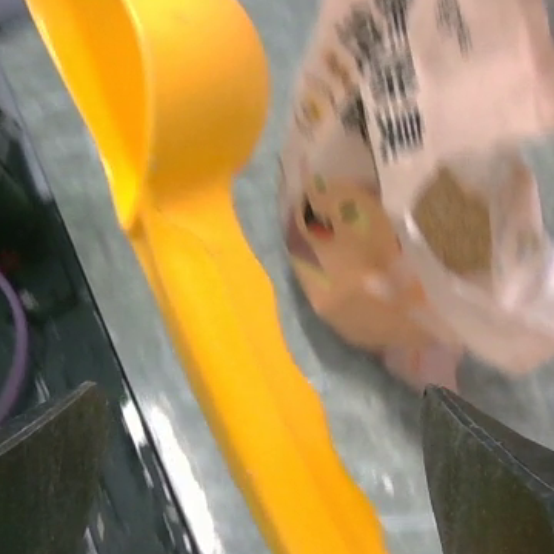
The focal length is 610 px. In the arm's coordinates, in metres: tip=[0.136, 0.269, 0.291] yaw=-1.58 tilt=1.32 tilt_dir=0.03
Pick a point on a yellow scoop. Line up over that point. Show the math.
Yellow scoop: at (156, 50)
Going straight down, the gripper lands at: (260, 399)
Error right in the image ≈ -0.009 m
Error up in the image ≈ 0.053 m
Image right, in the arm's axes = (cos(yaw), sin(yaw)) = (cos(-1.58), sin(-1.58)) = (-0.009, -1.000)
Image up, in the arm's axes = (-sin(yaw), cos(yaw)) = (1.000, -0.009)
Move = error right × image right + error up × image up = -0.009 × (-0.009, -1.000) + 0.053 × (1.000, -0.009) = (0.053, 0.009) m
Goal = tip + move = (0.136, 0.269) + (0.053, 0.009) = (0.189, 0.278) m
Length of the move = √(0.053² + 0.009²) = 0.054 m
Lined up before the move (within 0.02 m)? 0.054 ≥ 0.02, so no
